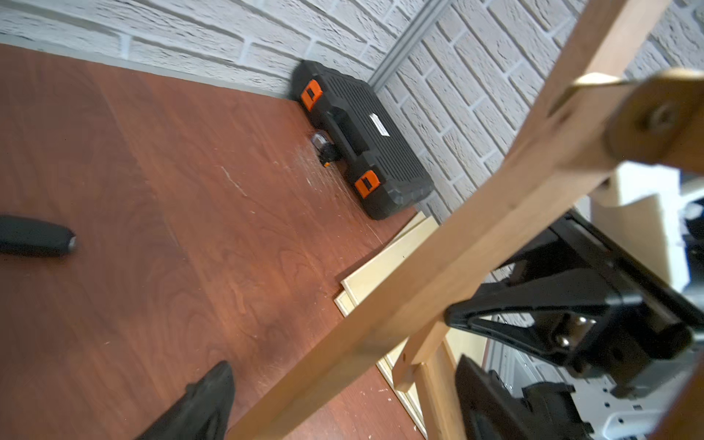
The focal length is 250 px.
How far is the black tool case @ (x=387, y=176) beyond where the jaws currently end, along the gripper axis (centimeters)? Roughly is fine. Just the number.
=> 43
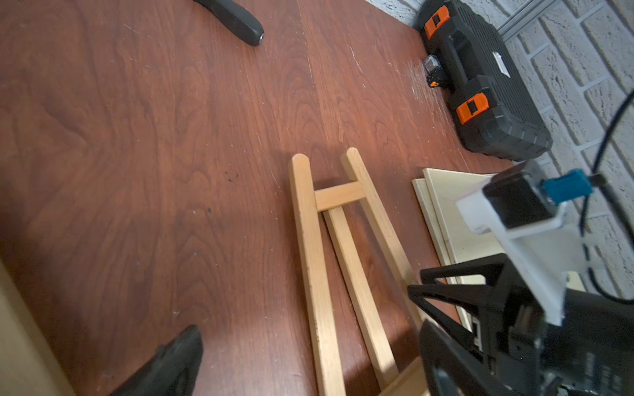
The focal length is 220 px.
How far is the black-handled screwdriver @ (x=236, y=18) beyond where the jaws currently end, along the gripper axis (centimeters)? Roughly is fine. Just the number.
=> 26
